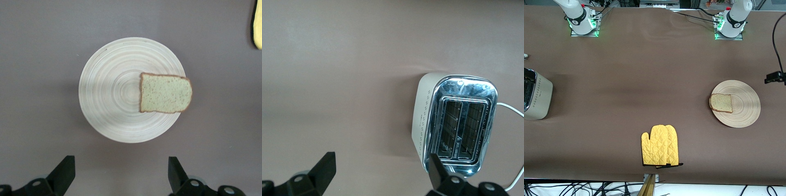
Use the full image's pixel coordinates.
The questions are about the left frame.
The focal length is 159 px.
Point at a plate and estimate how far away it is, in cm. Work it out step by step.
Location: (115, 94)
Endpoints: (123, 142), (137, 37)
Size in pixels = sqrt((137 - 123)**2 + (142 - 37)**2) = 106 px
True size ~ 30.1 cm
Distance = focal length * true size / size in pixels = 159 * 30.1 / 106 = 45.2 cm
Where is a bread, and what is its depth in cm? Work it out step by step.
Location: (166, 93)
Endpoints: (140, 92), (192, 94)
Size in pixels = sqrt((192 - 140)**2 + (94 - 92)**2) = 52 px
True size ~ 14.3 cm
Distance = focal length * true size / size in pixels = 159 * 14.3 / 52 = 43.7 cm
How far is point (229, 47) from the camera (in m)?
0.471
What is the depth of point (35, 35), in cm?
39.7
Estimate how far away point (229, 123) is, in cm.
54.3
